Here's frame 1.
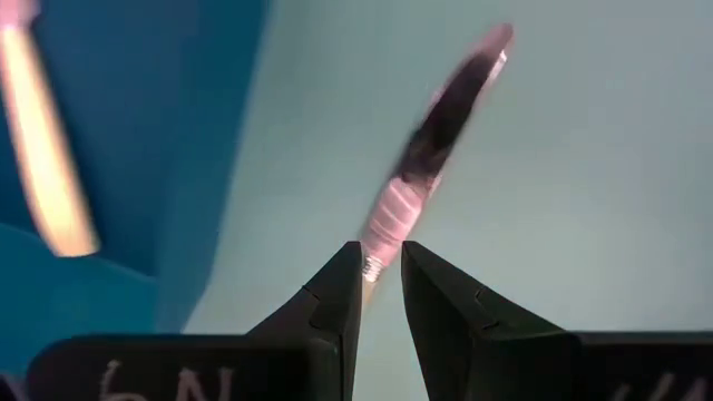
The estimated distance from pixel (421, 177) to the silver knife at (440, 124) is 2.6 cm.
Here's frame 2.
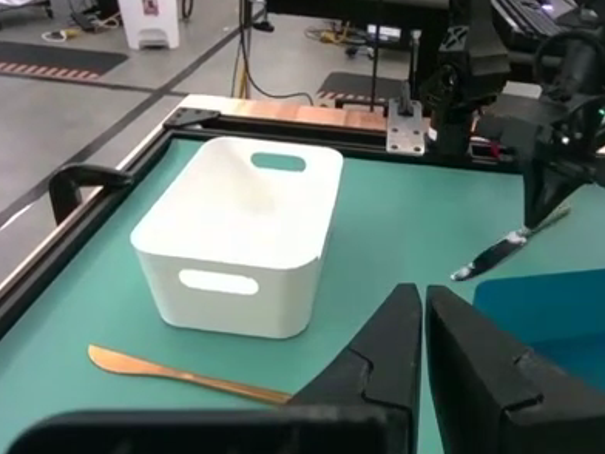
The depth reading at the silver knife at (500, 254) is 49.1 cm.
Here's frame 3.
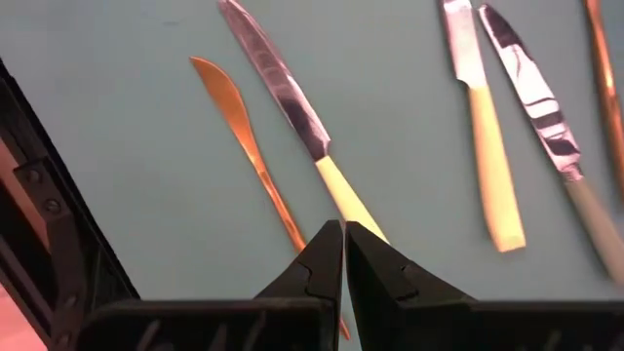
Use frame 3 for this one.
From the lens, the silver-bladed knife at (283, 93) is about 19.6 cm away.
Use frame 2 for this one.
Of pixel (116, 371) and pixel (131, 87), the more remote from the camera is pixel (131, 87).
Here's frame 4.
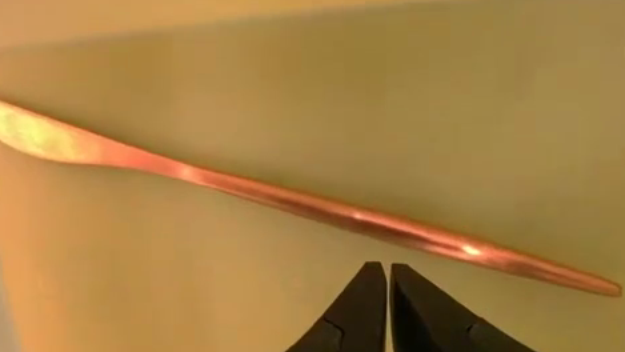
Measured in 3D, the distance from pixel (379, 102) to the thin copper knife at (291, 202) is 4.3 cm.
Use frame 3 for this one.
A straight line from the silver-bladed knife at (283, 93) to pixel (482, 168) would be 14.0 cm long.
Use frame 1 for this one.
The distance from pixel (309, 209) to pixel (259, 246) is 3.8 cm.
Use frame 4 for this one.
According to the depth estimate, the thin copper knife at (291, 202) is 14.4 cm from the camera.
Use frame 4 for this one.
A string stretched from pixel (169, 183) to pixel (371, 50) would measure 8.1 cm.
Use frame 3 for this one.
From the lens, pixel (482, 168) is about 21.0 cm away.
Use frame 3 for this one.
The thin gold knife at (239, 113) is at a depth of 19.8 cm.
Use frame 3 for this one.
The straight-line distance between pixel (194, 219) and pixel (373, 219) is 12.5 cm.
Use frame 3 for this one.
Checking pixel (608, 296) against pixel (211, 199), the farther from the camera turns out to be pixel (608, 296).
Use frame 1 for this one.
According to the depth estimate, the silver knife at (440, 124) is 15.7 cm from the camera.
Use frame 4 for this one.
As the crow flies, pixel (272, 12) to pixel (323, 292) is 9.3 cm.
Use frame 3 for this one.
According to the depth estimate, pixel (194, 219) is 21.7 cm from the camera.
